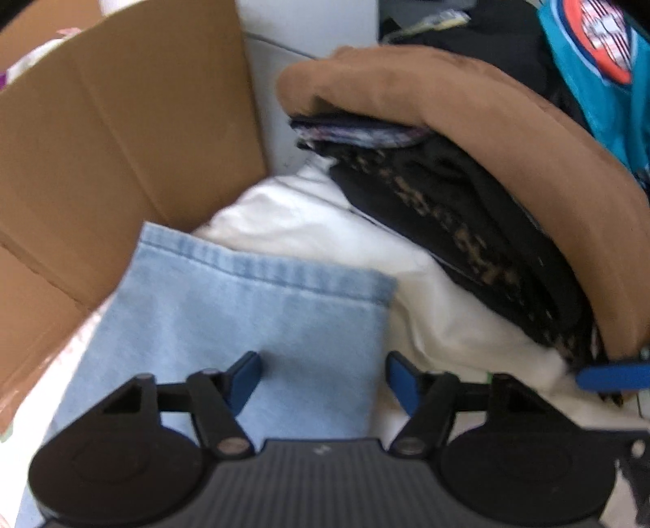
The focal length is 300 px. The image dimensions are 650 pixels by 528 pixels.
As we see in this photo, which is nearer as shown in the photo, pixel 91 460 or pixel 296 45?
pixel 91 460

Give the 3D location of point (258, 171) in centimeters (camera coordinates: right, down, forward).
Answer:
(-6.4, -12.0, 27.9)

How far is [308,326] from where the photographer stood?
0.184 m

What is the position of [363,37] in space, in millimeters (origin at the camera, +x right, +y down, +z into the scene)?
(46, -293, 255)

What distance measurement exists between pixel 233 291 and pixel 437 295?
0.139 meters

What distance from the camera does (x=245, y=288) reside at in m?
0.200

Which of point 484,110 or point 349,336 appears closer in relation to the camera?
point 484,110

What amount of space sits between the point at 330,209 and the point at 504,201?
14.3 cm

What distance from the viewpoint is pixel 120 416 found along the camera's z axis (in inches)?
2.57

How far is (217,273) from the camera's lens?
208mm

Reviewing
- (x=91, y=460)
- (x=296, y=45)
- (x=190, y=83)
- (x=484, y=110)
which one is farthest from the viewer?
(x=296, y=45)

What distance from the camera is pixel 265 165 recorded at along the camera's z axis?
0.922ft

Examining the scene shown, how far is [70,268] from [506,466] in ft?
0.964

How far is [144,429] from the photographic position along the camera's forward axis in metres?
0.062

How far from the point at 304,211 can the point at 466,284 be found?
14.2 cm

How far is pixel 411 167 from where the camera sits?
0.557 feet

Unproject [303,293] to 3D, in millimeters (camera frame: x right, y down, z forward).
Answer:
(-13, 1, 192)

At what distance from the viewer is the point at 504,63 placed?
24.3cm

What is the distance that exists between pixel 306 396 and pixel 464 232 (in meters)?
0.139

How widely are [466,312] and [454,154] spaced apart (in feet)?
0.348

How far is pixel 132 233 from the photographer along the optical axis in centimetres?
22.1

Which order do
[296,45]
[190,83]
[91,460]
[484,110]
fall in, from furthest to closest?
1. [296,45]
2. [190,83]
3. [484,110]
4. [91,460]

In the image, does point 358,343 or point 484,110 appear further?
point 358,343
